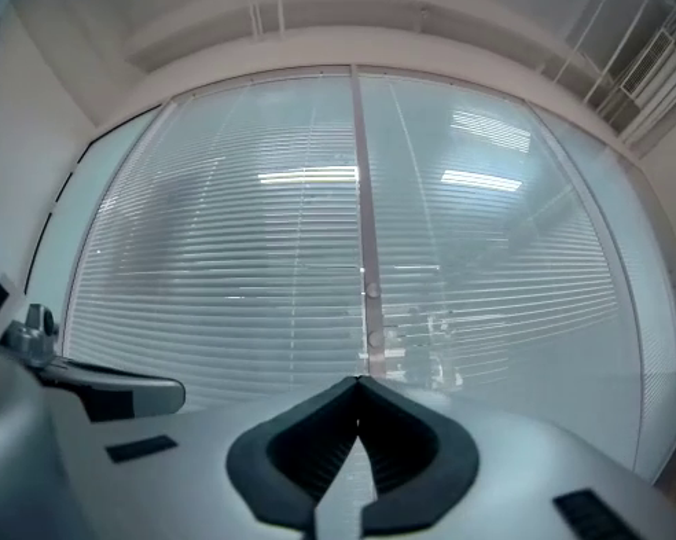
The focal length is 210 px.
### Straight-line distance, the point at (293, 139) to the grey vertical frame post seen at (364, 205), in cm?
38.6

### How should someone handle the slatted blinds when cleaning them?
Wipe the slats gently so they don't bend.

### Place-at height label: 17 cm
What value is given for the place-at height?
17 cm

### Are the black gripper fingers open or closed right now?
Closed, with the tips together.

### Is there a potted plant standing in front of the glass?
No, there is no potted plant in front of the glass.

